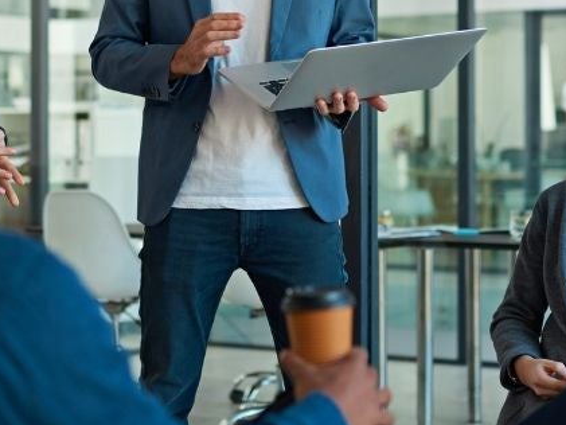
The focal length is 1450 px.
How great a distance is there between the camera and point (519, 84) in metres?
5.25

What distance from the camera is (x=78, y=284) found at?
127 centimetres

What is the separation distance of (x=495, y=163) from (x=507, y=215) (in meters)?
0.23

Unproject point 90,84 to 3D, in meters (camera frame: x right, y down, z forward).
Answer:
(-0.78, -0.52, 5.93)

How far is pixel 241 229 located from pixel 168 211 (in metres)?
0.15

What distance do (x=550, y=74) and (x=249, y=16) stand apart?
246 centimetres

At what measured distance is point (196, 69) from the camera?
2.66 meters

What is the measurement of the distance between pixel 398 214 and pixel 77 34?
171cm

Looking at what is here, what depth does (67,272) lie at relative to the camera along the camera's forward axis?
127cm

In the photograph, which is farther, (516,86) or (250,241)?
(516,86)

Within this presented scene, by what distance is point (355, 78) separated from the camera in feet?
8.61

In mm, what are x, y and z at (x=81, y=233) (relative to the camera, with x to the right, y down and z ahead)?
(-741, 76, 5377)

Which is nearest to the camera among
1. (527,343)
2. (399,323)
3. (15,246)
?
(15,246)

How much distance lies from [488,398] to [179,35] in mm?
1874

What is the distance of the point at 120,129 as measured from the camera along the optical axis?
5.78 m

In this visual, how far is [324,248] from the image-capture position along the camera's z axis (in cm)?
285

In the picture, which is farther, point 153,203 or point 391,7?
point 391,7

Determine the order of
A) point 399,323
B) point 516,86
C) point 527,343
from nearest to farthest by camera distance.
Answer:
1. point 527,343
2. point 399,323
3. point 516,86

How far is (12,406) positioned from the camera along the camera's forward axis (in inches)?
48.2

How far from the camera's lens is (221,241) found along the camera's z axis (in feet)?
9.28

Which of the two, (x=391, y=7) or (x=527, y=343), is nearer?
(x=527, y=343)

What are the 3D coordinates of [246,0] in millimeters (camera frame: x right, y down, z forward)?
(-73, -428, 2926)

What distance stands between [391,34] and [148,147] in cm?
200
